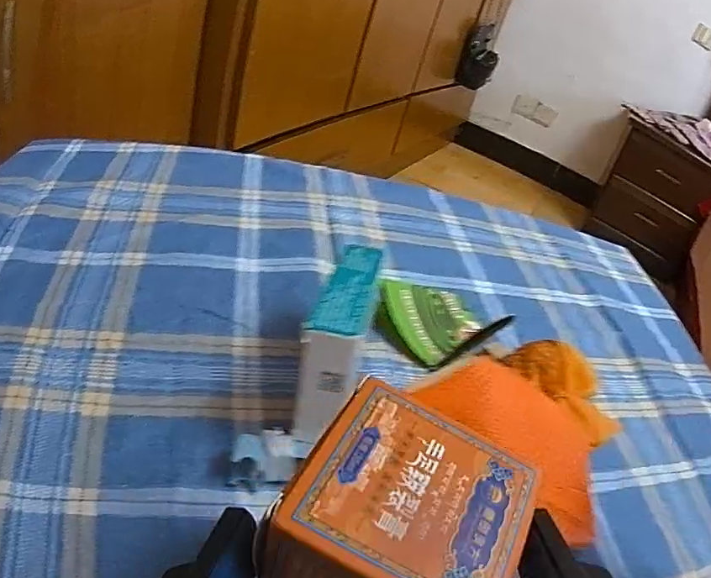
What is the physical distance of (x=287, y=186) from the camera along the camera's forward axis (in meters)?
0.380

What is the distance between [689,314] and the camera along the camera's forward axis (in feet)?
4.567

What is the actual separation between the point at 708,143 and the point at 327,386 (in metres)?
1.987

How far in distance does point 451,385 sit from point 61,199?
0.282 metres

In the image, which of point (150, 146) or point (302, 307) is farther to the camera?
point (150, 146)

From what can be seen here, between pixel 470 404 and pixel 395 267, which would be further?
pixel 395 267

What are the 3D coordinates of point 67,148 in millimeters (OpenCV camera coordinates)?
(-235, -125, 369)

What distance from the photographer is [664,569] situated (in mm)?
185

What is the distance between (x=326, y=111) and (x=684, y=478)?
1036 millimetres

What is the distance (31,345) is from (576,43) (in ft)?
7.237

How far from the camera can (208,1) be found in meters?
0.721

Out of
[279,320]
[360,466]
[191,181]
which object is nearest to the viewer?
[360,466]

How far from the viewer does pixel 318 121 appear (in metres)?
1.122

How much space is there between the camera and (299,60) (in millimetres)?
913

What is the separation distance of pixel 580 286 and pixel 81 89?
0.686 meters

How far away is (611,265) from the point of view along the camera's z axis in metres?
0.424

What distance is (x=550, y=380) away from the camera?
24.7 centimetres

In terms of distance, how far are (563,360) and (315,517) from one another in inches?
7.94

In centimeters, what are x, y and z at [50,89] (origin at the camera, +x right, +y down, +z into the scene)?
(-42.6, -30.1, 60.1)

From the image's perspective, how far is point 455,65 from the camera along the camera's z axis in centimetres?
169.7

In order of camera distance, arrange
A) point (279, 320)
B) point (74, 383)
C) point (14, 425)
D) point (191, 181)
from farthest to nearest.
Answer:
point (191, 181) > point (279, 320) > point (74, 383) > point (14, 425)

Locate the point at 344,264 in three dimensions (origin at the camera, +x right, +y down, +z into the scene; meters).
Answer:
(-0.005, -0.011, 0.220)

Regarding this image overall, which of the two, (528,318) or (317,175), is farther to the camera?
(317,175)
